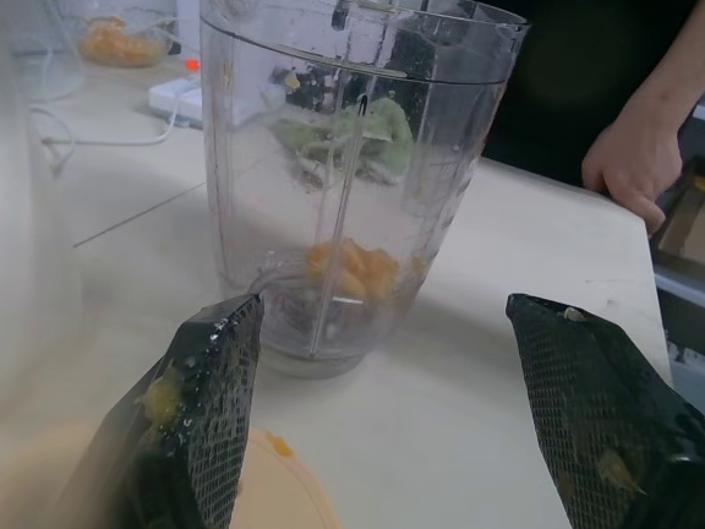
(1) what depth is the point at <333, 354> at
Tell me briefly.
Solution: It's about 23.5 centimetres away.
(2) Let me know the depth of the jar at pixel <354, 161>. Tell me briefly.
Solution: I'd say 16.2 centimetres.
